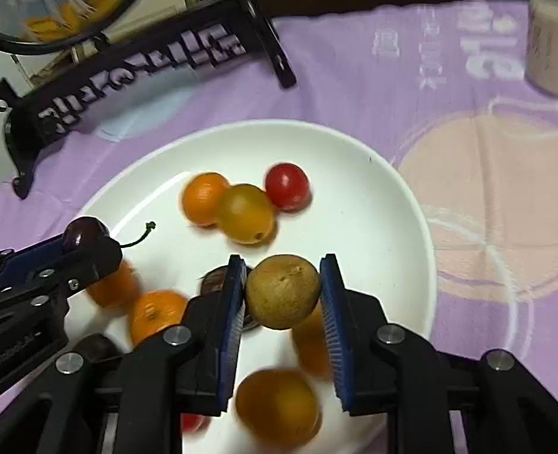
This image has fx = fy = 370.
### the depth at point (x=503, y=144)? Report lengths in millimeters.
221 mm

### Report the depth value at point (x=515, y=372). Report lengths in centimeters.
6.5 cm

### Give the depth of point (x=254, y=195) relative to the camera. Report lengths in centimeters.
21.8 cm

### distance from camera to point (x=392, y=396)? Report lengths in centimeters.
6.9 cm

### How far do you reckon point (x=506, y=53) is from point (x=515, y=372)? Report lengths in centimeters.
34.8 cm

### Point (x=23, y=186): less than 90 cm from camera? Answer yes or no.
Yes

